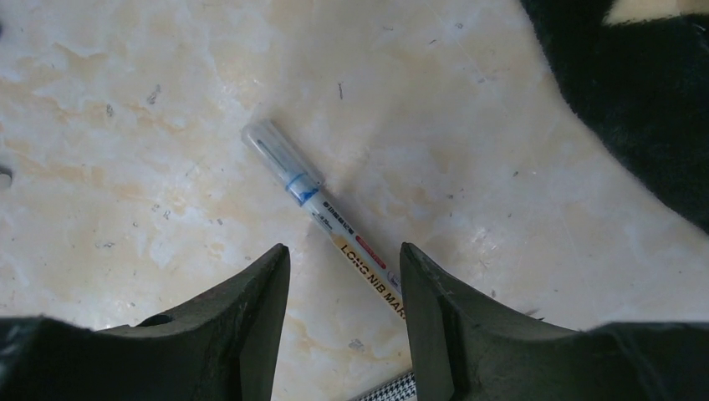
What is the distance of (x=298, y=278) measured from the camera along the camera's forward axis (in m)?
0.17

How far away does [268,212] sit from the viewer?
0.562 feet

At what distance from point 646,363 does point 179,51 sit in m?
0.19

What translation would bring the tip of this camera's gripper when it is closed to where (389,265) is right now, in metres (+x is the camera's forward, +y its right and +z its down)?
(0.017, 0.020, 0.008)

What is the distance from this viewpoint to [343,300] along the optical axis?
0.563 feet

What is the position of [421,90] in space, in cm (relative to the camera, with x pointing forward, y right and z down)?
(15.4, 2.9, -4.8)

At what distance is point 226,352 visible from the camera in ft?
0.24

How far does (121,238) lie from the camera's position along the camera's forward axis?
0.18 meters

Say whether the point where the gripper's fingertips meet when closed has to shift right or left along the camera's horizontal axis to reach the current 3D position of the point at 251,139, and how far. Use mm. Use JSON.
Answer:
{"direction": "left", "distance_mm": 43}

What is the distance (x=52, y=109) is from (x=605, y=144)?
0.839 ft

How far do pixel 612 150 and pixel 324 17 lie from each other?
12.9cm

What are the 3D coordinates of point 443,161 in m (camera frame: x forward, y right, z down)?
(0.157, 0.038, -0.018)

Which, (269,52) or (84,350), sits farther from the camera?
(269,52)

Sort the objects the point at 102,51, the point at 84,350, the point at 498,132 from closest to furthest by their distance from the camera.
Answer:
the point at 84,350 < the point at 498,132 < the point at 102,51

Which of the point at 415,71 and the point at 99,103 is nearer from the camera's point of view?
the point at 415,71

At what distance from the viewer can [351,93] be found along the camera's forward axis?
0.521ft

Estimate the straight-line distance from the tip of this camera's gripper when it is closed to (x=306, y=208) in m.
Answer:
0.03

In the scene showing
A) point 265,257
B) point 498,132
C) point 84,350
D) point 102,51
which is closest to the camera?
point 84,350

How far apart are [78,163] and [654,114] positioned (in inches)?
9.83

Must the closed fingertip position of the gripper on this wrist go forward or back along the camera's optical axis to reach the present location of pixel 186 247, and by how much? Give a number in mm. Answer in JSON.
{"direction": "forward", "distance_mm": 31}

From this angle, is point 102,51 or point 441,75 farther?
point 102,51

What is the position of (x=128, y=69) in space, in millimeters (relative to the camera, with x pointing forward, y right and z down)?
(172, -109, -64)

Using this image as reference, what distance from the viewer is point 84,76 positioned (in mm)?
176

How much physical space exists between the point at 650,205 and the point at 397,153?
10.6 centimetres

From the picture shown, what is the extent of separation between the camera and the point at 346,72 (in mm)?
158

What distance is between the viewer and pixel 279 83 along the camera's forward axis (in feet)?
0.53

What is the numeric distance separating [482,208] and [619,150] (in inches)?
2.16
